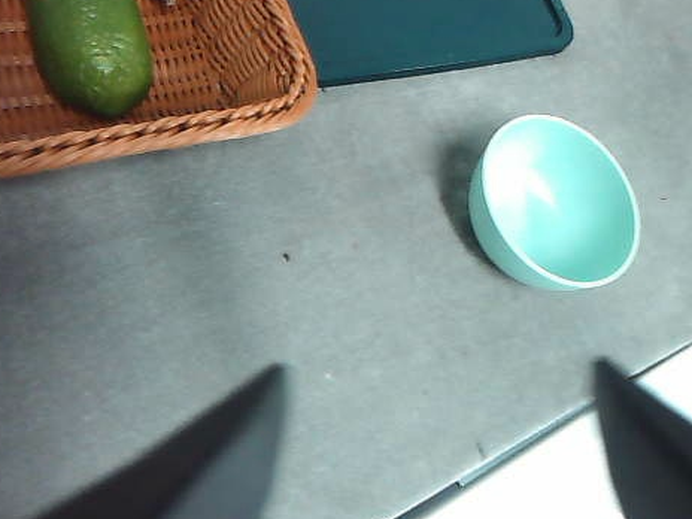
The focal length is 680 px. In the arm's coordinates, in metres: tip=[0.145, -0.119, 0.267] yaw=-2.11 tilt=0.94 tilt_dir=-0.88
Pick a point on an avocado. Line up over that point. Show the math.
Avocado: pixel (91, 43)
Going straight down, the gripper lands at: (226, 518)
Offset right in the image ≈ -0.103 m
Offset up in the image ≈ 0.195 m
Image right, in the arm's axes = (cos(yaw), sin(yaw)) = (cos(-2.11), sin(-2.11)) = (-0.513, -0.858)
Image up, in the arm's axes = (-sin(yaw), cos(yaw)) = (0.858, -0.513)
Move = offset right × image right + offset up × image up = -0.103 × (-0.513, -0.858) + 0.195 × (0.858, -0.513) = (0.220, -0.012) m
Goal = tip + move = (0.145, -0.119) + (0.220, -0.012) = (0.365, -0.131) m
Distance to move = √(0.220² + (-0.012)²) = 0.220 m
Lined up before the move (within 0.02 m)? 0.220 ≥ 0.02, so no
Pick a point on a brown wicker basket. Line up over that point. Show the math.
Brown wicker basket: pixel (233, 63)
Going straight down, the gripper lands at: (226, 518)
Offset right in the image ≈ -0.038 m
Offset up in the image ≈ 0.238 m
Image right, in the arm's axes = (cos(yaw), sin(yaw)) = (cos(-2.11), sin(-2.11)) = (-0.513, -0.858)
Image up, in the arm's axes = (-sin(yaw), cos(yaw)) = (0.858, -0.513)
Move = offset right × image right + offset up × image up = -0.038 × (-0.513, -0.858) + 0.238 × (0.858, -0.513) = (0.224, -0.089) m
Goal = tip + move = (0.145, -0.119) + (0.224, -0.089) = (0.369, -0.208) m
Distance to move = √(0.224² + (-0.089)²) = 0.241 m
Lined up before the move (within 0.02 m)? 0.241 ≥ 0.02, so no
